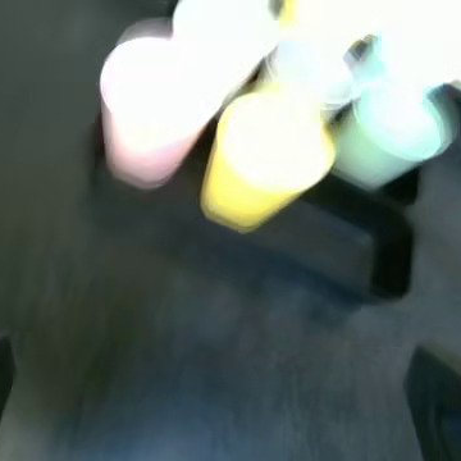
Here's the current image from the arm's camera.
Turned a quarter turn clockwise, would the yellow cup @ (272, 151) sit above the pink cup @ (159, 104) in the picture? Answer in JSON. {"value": "no"}
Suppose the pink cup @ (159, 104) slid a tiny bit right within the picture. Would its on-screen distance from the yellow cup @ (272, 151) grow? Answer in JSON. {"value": "no"}
